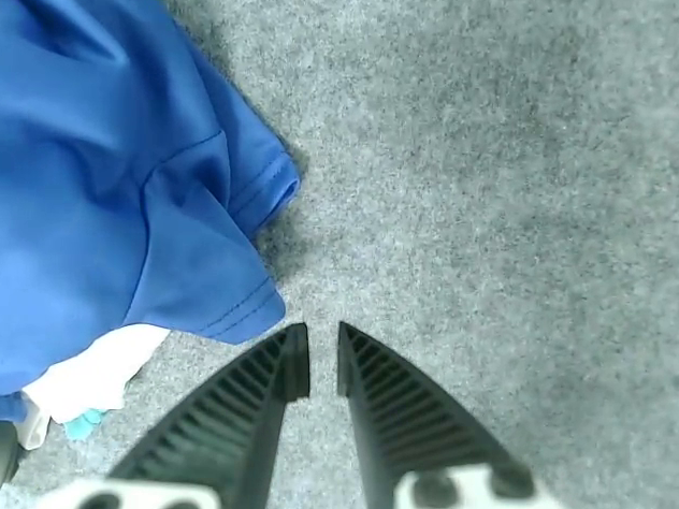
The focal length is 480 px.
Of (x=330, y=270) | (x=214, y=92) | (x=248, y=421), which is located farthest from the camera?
(x=330, y=270)

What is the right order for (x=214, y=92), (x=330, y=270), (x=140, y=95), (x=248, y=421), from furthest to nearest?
1. (x=330, y=270)
2. (x=214, y=92)
3. (x=140, y=95)
4. (x=248, y=421)

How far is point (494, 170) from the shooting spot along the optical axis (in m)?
0.224

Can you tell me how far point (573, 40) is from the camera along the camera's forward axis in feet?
0.694

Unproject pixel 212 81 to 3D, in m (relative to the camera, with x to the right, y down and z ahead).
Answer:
(-0.054, -0.074, 0.207)

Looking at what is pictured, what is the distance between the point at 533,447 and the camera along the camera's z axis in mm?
254

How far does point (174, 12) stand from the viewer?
0.692 ft

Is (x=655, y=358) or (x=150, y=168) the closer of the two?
(x=150, y=168)

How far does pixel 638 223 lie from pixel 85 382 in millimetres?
262

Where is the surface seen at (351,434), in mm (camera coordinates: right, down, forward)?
(6, 94, 253)

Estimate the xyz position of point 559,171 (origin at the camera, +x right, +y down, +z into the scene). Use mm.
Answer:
(101, -38, 224)

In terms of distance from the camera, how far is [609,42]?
0.211m

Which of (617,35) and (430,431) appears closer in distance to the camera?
(430,431)

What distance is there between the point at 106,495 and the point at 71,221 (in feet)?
0.308

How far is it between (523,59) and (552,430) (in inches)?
7.18

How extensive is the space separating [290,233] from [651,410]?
0.672 ft

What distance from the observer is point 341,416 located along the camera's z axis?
251mm

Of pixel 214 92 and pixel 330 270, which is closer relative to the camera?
pixel 214 92

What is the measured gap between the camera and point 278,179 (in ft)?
0.711

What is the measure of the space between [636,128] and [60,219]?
0.762 feet

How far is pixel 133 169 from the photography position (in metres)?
0.174

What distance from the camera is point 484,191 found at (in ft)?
0.743

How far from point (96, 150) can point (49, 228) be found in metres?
0.032
